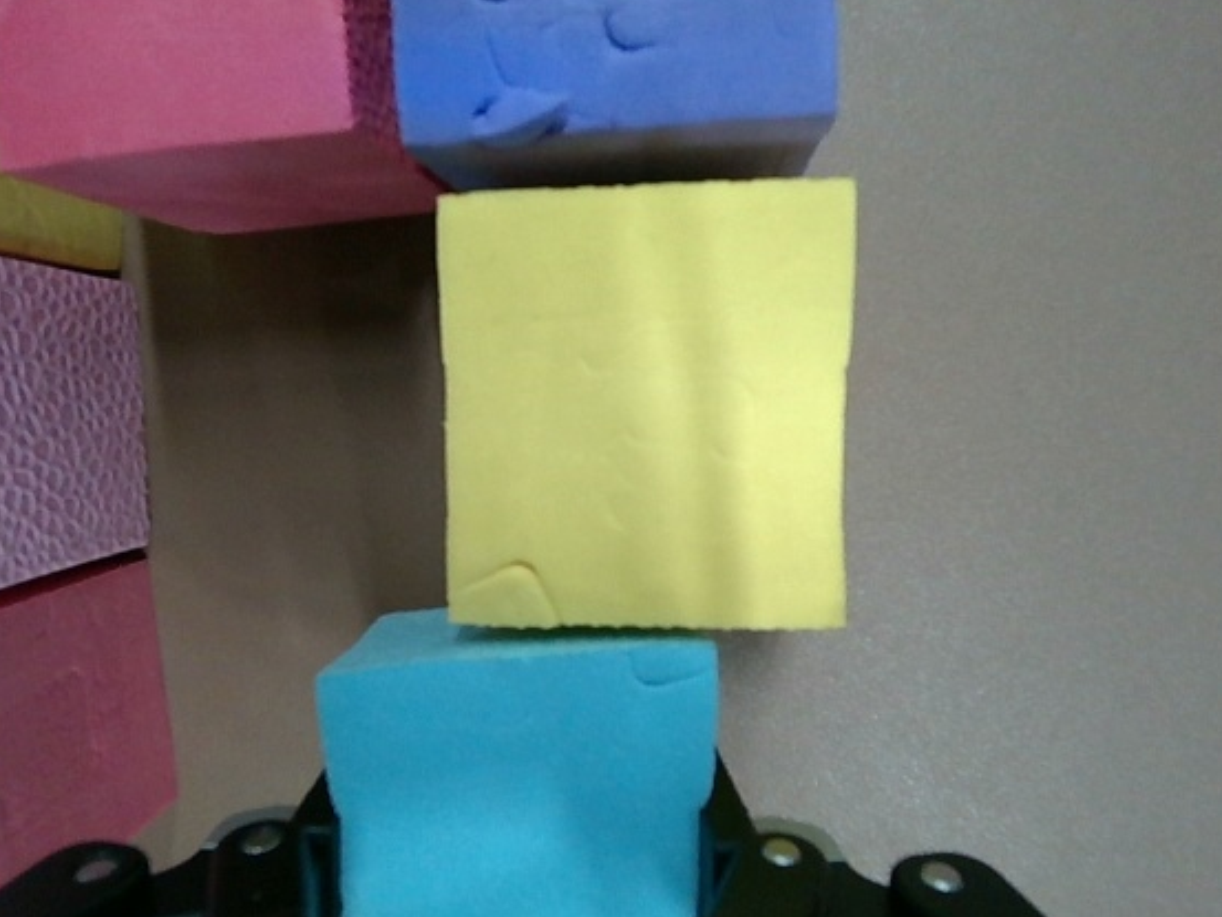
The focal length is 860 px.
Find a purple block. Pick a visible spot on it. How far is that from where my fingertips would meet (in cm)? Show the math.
Where the fingertips would meet: pixel (534, 797), depth ≈ 16.4 cm
Purple block: pixel (9, 396), depth ≈ 15.3 cm
Ahead = object depth − fingertip depth = 15.3 − 16.4 = -1.1 cm
Right of the fingertips ≈ -9.4 cm
Down from the fingertips ≈ -7.6 cm
Total distance = √(ahead² + right² + down²) = √((-1.1)² + (-9.4)² + (-7.6)²) = 12.1 cm
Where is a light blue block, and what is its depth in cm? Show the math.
Pixel: (520, 778)
Edges: (334, 802), (703, 802)
Size in pixels = 703 − 334 = 369 px
Physical size ≈ 5.3 cm
Depth = focal length × physical size ÷ size in pixels = 860 × 5.3 ÷ 369 = 12.4 cm
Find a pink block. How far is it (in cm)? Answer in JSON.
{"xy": [23, 745], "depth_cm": 15.4}
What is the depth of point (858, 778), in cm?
18.1
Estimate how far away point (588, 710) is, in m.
0.123
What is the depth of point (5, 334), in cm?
15.2
